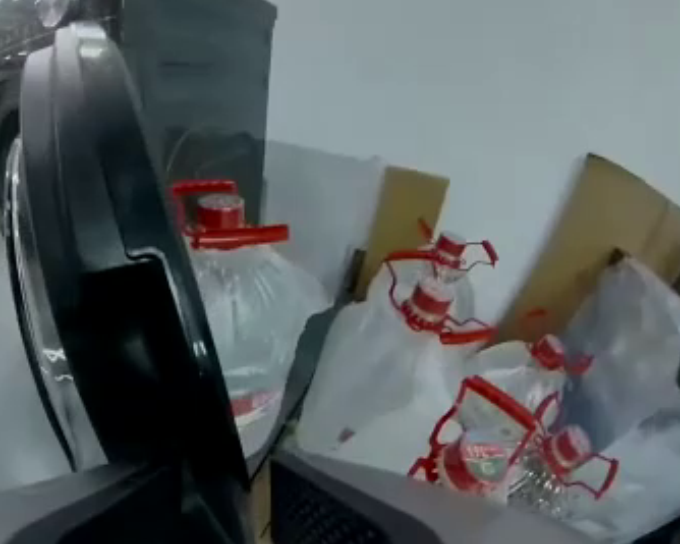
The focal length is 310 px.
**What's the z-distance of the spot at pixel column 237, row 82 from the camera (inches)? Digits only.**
23.0

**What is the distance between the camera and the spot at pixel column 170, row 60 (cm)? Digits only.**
36.9

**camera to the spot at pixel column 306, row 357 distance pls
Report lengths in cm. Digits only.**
93.4

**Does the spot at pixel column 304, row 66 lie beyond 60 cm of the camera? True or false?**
True

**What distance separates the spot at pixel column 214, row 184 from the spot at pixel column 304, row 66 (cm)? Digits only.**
74.0

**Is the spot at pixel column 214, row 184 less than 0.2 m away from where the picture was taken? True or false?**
False

